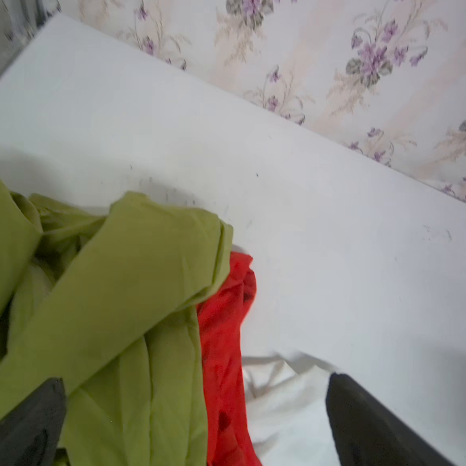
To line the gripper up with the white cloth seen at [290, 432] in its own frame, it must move 19 centimeters down.
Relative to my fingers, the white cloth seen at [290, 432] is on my right.
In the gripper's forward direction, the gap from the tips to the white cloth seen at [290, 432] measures 10 centimeters.
